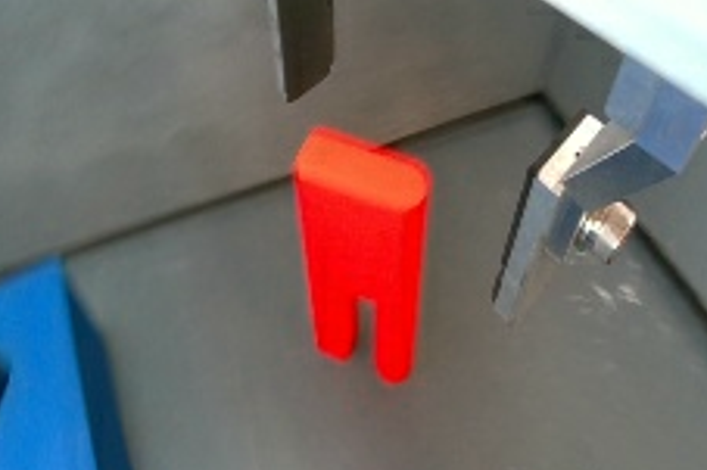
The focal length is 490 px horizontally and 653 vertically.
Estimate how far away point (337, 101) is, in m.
0.324
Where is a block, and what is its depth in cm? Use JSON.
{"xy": [362, 206], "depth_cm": 18.8}
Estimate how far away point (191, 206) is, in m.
0.311
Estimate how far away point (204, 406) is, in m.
0.253
